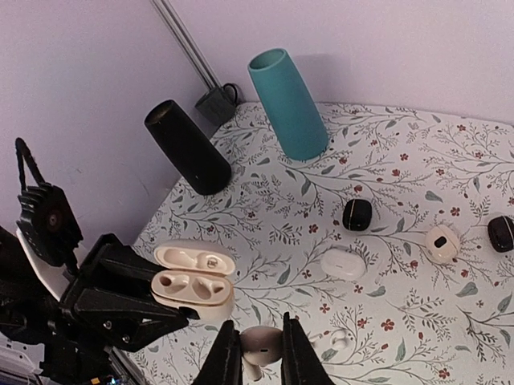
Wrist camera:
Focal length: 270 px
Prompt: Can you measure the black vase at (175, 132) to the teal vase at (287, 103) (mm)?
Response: around 208 millimeters

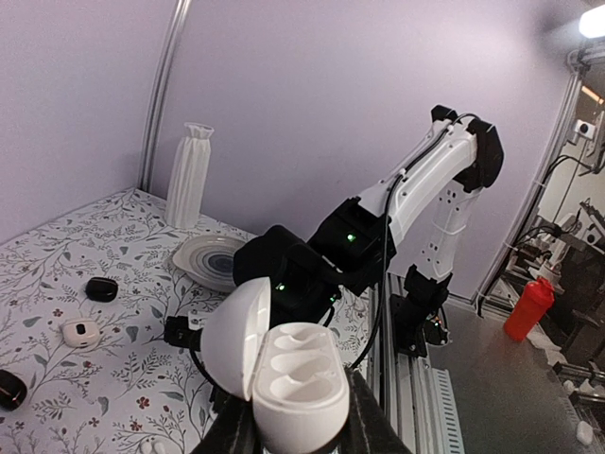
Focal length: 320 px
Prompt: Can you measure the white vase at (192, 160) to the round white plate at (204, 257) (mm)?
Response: around 211 millimeters

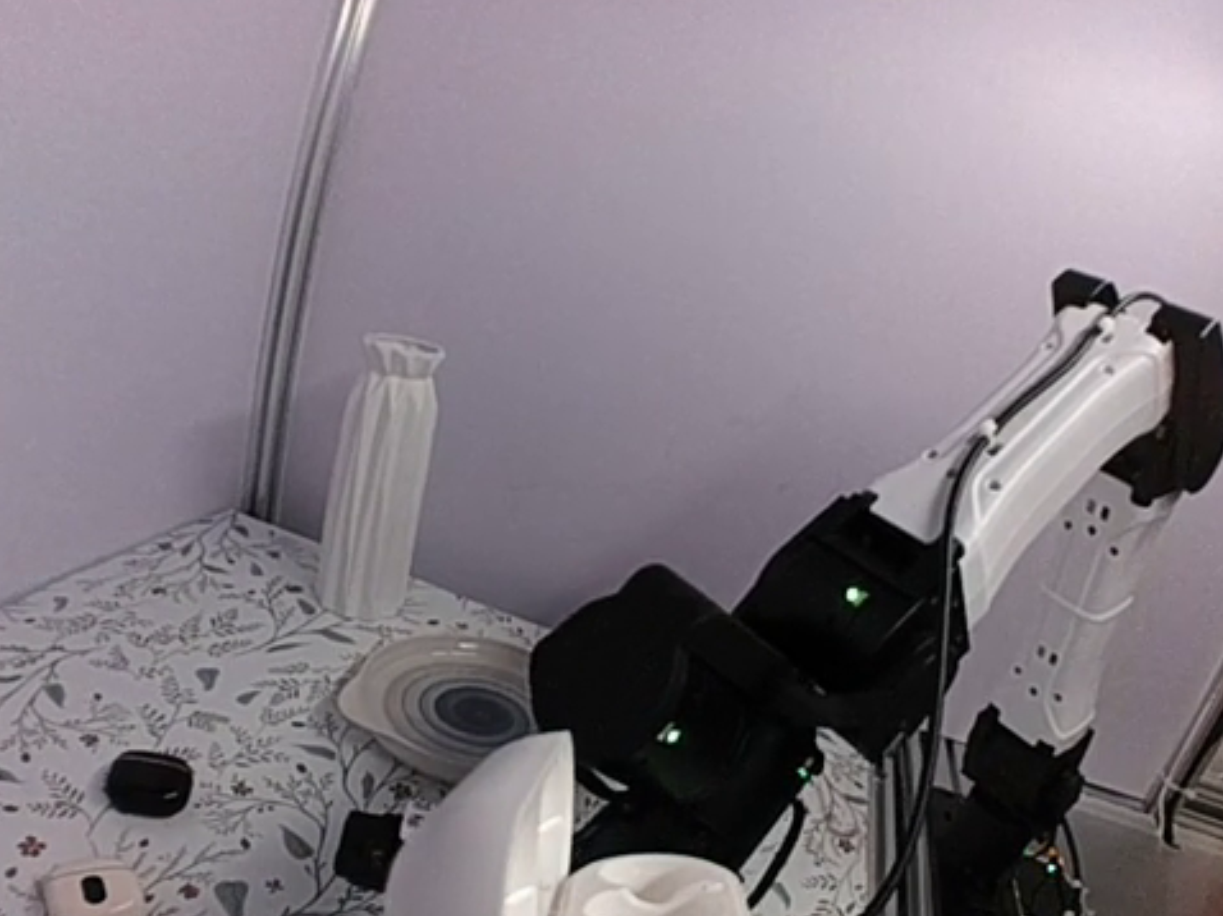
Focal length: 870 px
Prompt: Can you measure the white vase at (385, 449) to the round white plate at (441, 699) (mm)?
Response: around 207 millimeters

